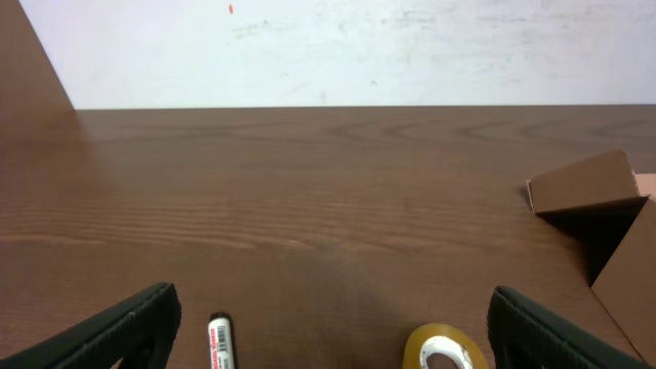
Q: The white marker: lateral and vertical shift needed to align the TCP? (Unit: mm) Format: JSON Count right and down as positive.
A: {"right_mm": -83, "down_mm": 135}
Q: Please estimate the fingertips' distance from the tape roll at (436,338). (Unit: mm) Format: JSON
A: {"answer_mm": 172}
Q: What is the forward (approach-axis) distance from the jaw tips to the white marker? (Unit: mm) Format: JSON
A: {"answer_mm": 107}
